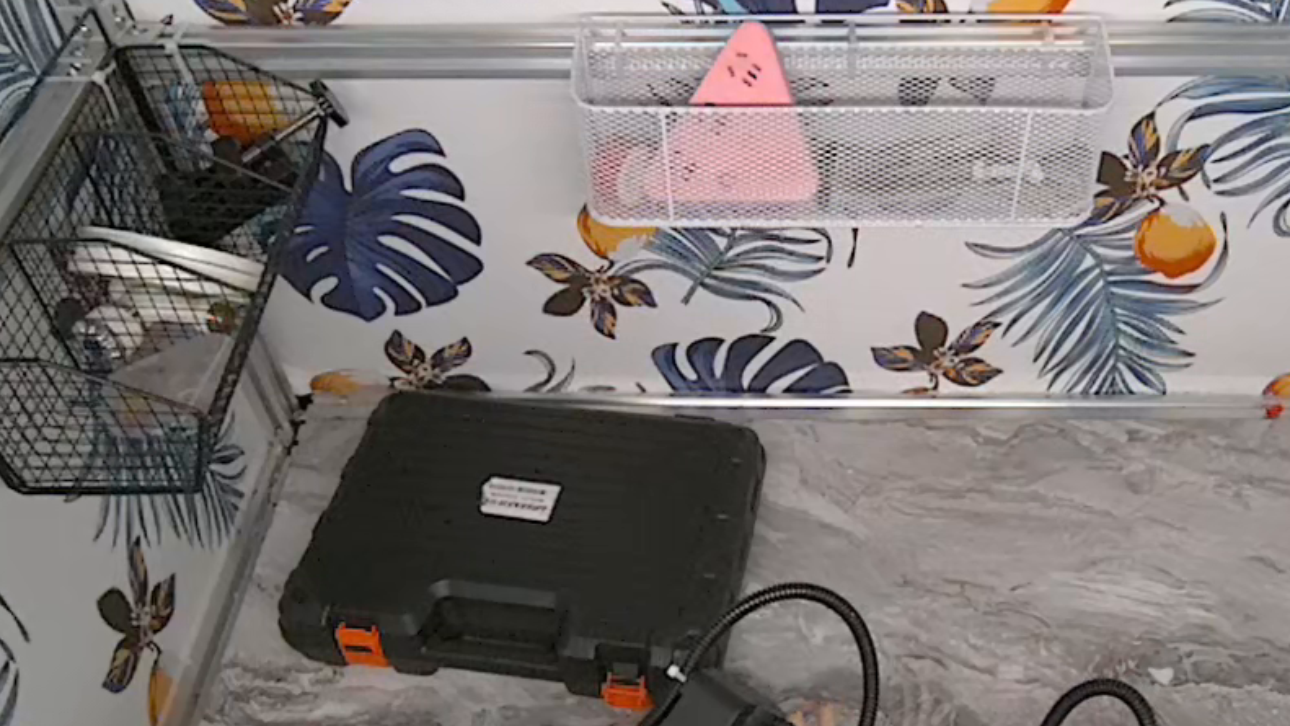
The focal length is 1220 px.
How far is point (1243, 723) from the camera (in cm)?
101.5
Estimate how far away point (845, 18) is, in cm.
94.6
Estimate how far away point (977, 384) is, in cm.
127.2
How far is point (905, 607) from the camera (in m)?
1.092
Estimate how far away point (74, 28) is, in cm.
90.2
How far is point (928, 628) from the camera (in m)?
1.073
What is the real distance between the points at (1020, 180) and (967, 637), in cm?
38.8
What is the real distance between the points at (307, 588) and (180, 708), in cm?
18.7
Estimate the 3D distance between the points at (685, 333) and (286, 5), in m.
0.446
